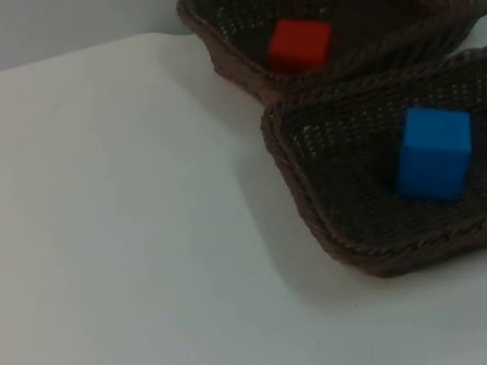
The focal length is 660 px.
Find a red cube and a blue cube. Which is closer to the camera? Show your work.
Red cube: pixel (300, 45), depth: about 59.4 cm
Blue cube: pixel (436, 152), depth: about 50.3 cm
Compare the depths: 50.3 < 59.4
Answer: blue cube
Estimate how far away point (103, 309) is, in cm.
49.9
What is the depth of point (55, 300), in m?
0.51
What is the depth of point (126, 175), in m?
0.59
